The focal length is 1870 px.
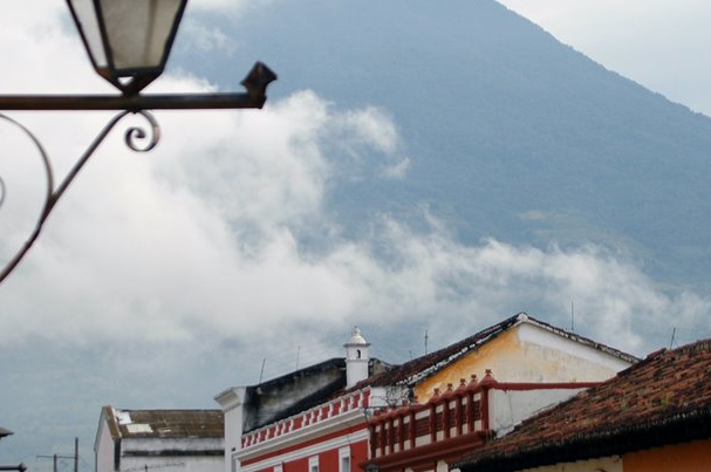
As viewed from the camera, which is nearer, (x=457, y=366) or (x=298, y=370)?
(x=457, y=366)

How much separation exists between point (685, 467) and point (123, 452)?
4627cm

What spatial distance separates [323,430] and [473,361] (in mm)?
5098

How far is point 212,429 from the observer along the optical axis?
66624mm

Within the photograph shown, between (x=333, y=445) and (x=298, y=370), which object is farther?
(x=298, y=370)

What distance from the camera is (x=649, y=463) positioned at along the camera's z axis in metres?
21.0

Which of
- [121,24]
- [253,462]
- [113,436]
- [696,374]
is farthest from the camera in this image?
[113,436]

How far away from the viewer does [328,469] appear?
39889 mm

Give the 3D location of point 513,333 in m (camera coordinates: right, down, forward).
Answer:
(3.00, 1.84, 35.63)

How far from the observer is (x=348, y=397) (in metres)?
38.0

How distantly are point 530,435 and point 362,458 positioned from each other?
11630mm

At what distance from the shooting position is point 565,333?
35.5 metres

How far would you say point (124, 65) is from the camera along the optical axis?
4.61 meters

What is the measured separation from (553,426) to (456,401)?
545 centimetres

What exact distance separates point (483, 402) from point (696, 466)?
9.53 m

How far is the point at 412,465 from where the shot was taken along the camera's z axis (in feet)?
107

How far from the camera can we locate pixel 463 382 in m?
31.6

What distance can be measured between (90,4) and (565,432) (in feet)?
63.6

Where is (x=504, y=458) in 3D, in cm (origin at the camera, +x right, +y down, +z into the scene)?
(196, 293, 2480)

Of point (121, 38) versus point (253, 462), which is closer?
point (121, 38)

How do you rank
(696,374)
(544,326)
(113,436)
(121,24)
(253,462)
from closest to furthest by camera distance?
(121,24) → (696,374) → (544,326) → (253,462) → (113,436)

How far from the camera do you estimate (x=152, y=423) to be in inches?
2632

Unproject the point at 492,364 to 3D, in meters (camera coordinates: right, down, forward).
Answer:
(2.59, 2.44, 35.54)
